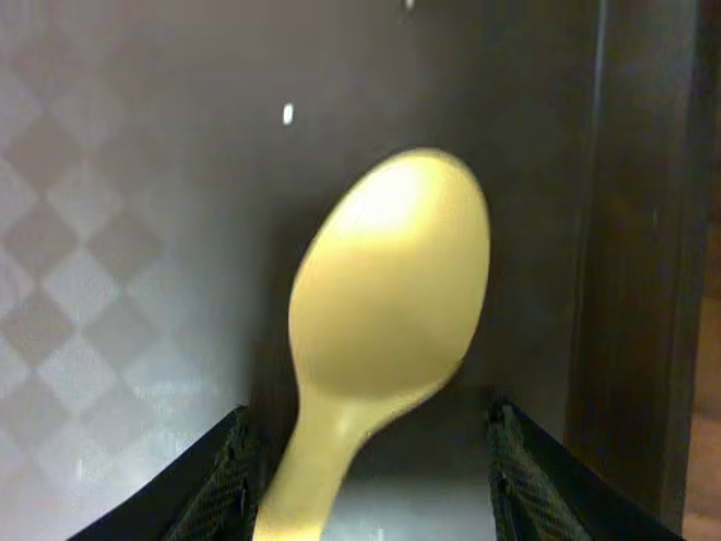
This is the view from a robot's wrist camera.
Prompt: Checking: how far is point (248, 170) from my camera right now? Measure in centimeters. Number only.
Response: 9.8

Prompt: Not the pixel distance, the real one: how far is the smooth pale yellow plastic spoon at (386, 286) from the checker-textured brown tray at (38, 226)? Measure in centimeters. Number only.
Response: 7.3

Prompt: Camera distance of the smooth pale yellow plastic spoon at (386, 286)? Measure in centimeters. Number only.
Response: 8.7

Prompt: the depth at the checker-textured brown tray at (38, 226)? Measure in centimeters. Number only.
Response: 9.9

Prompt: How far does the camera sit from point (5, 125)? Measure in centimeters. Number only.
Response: 9.9

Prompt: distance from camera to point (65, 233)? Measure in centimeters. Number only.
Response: 9.9

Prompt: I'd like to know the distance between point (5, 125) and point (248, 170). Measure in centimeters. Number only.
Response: 5.1

